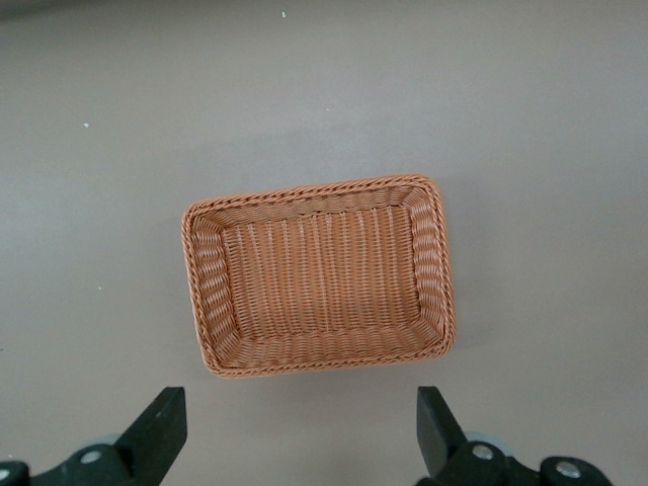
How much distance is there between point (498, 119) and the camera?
1.793 ft

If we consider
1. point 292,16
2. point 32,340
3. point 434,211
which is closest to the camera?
point 434,211

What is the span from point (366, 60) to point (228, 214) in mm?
289

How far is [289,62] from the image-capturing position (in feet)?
1.819

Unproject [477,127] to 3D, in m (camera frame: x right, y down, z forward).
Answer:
(0.211, -0.169, 0.549)

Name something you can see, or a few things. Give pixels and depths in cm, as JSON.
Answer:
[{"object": "brown basket", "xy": [203, 294], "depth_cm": 53.1}]

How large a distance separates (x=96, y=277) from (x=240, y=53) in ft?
1.309

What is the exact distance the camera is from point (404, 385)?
0.585 meters

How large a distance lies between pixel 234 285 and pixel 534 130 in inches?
18.95

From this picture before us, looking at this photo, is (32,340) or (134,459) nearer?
(134,459)

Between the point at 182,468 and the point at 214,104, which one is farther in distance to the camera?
the point at 182,468

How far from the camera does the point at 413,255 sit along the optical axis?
1.854 feet

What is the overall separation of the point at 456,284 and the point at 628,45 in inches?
15.63

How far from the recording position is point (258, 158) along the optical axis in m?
0.569

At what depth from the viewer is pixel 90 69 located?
57.0 centimetres

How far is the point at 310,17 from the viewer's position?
54.8 centimetres

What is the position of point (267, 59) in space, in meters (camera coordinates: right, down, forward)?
(-0.085, -0.268, 0.556)

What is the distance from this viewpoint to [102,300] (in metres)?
0.599
